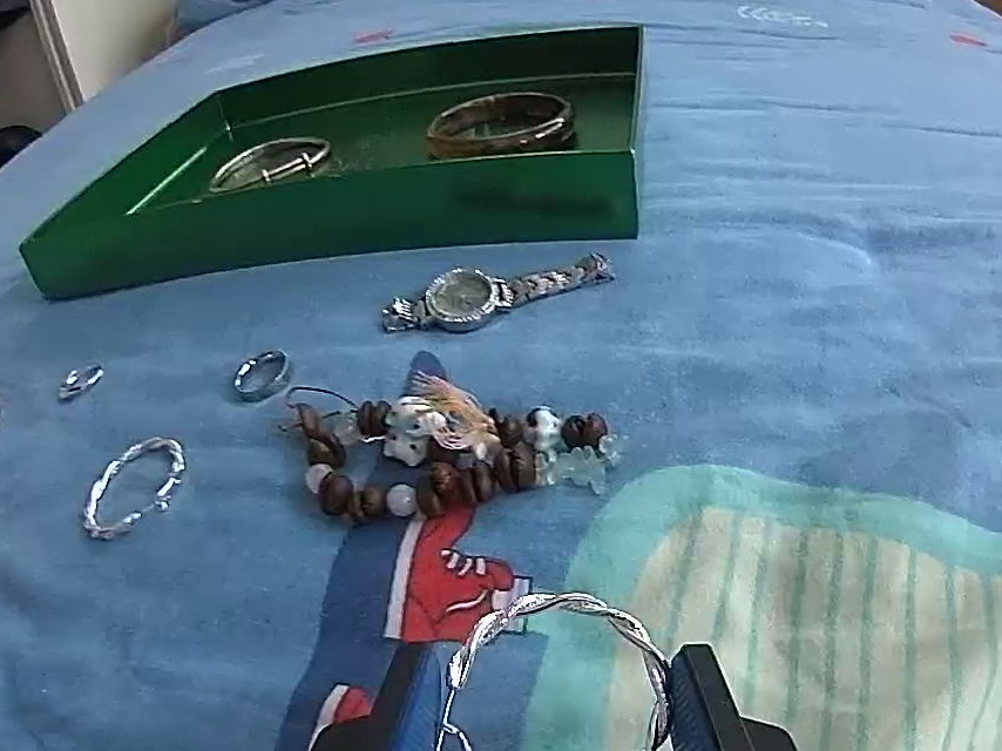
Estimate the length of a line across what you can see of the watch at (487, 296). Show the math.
Physical size: about 6.2 cm
Edges: (384, 307), (575, 288)
Size in pixels = sqrt((575 - 384)^2 + (307 - 288)^2) = 192 px
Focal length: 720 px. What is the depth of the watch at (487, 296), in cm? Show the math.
Distance = focal length * physical size / size in pixels = 720 * 6.2 / 192 = 23.2 cm
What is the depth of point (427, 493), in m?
0.171
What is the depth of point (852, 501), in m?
0.161
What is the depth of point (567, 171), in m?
0.233
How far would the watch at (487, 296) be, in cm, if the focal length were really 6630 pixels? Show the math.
Distance = focal length * physical size / size in pixels = 6630 * 6.2 / 192 = 214.1 cm
